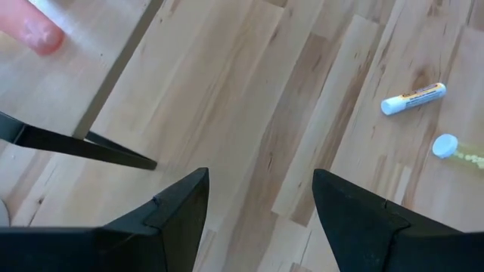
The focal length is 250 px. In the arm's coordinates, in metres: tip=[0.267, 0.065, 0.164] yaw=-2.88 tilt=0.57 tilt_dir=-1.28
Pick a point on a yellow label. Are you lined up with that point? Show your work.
Yellow label: at (434, 87)
Where the gripper would land: (256, 188)
Error right in the picture ≈ 0.209 m
Error up in the picture ≈ 0.115 m
Picture right, in the arm's axes = (cos(yaw), sin(yaw)) = (cos(-2.88), sin(-2.88)) = (-0.966, -0.259)
Picture up, in the arm's axes = (-sin(yaw), cos(yaw)) = (0.259, -0.966)
Move = error right × picture right + error up × picture up = 0.209 × (-0.966, -0.259) + 0.115 × (0.259, -0.966) = (-0.172, -0.165) m
Target = tip + move = (0.267, 0.065) + (-0.172, -0.165) = (0.095, -0.100) m
Length of the move = √((-0.172)² + (-0.165)²) = 0.238 m
Lined up (within 0.02 m)? 0.238 ≥ 0.02, so no
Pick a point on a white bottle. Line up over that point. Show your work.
White bottle: at (405, 101)
Where the gripper would land: (256, 188)
Error right in the picture ≈ 0.173 m
Error up in the picture ≈ 0.097 m
Picture right, in the arm's axes = (cos(yaw), sin(yaw)) = (cos(-2.88), sin(-2.88)) = (-0.966, -0.259)
Picture up, in the arm's axes = (-sin(yaw), cos(yaw)) = (0.259, -0.966)
Move = error right × picture right + error up × picture up = 0.173 × (-0.966, -0.259) + 0.097 × (0.259, -0.966) = (-0.142, -0.139) m
Target = tip + move = (0.267, 0.065) + (-0.142, -0.139) = (0.125, -0.074) m
Length of the move = √((-0.142)² + (-0.139)²) = 0.199 m
Lined up to begin with (within 0.02 m)? 0.199 ≥ 0.02, so no
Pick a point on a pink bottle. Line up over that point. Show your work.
Pink bottle: at (26, 23)
Where the gripper would land: (256, 188)
Error right in the picture ≈ -0.141 m
Error up in the picture ≈ 0.094 m
Picture right, in the arm's axes = (cos(yaw), sin(yaw)) = (cos(-2.88), sin(-2.88)) = (-0.966, -0.259)
Picture up, in the arm's axes = (-sin(yaw), cos(yaw)) = (0.259, -0.966)
Move = error right × picture right + error up × picture up = -0.141 × (-0.966, -0.259) + 0.094 × (0.259, -0.966) = (0.161, -0.054) m
Target = tip + move = (0.267, 0.065) + (0.161, -0.054) = (0.428, 0.011) m
Length of the move = √(0.161² + (-0.054)²) = 0.170 m
Lined up to begin with (within 0.02 m)? 0.170 ≥ 0.02, so no
